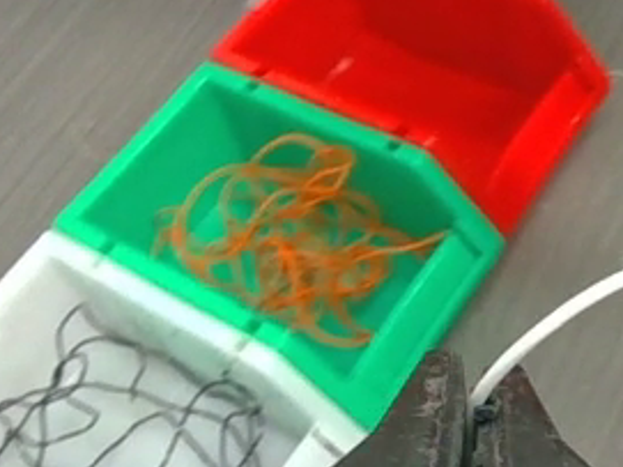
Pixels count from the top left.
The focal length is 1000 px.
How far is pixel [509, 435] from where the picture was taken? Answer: 0.106 meters
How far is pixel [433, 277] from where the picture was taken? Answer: 0.477 meters
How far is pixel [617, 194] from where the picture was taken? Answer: 0.529 meters
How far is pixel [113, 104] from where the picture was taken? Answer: 0.656 meters
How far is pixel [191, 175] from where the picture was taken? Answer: 0.546 meters
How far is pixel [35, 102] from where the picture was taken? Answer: 0.673 meters
